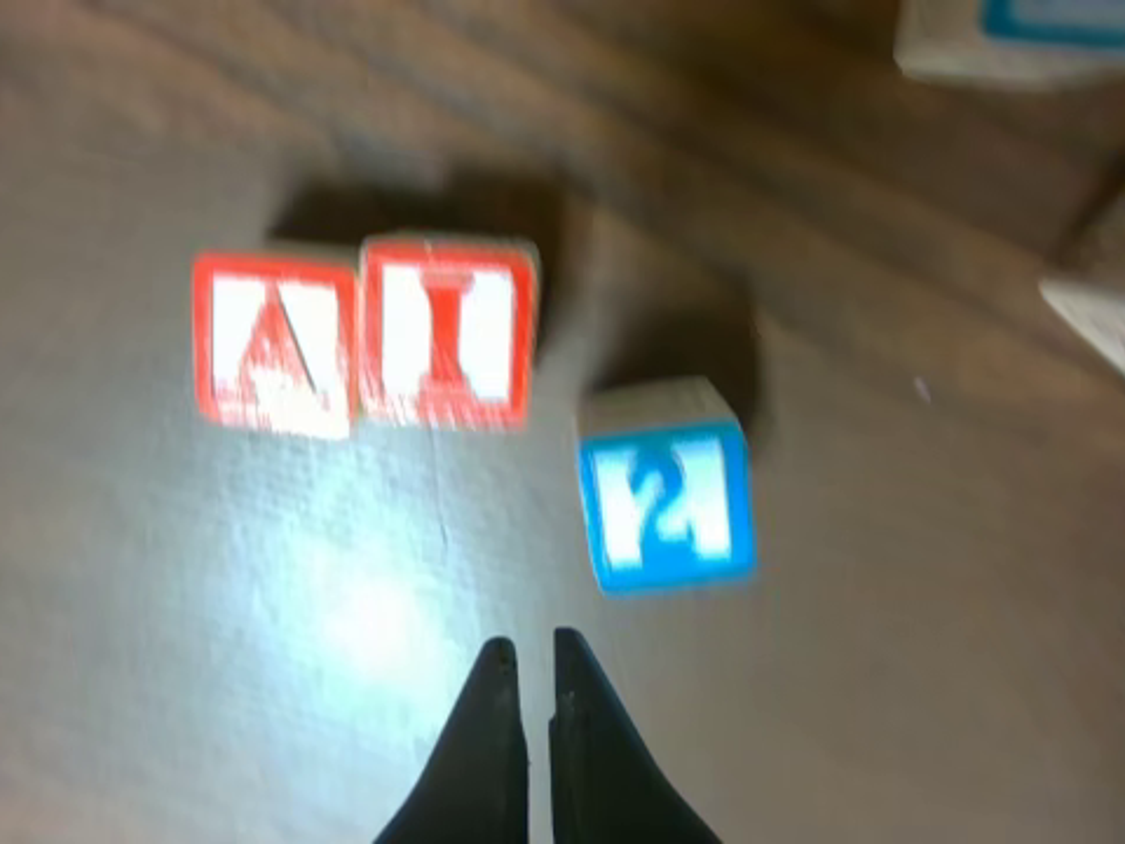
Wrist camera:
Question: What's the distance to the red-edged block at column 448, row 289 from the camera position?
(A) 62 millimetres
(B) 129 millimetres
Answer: (B)

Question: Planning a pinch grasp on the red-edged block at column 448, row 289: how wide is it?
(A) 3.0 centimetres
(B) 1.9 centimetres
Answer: (A)

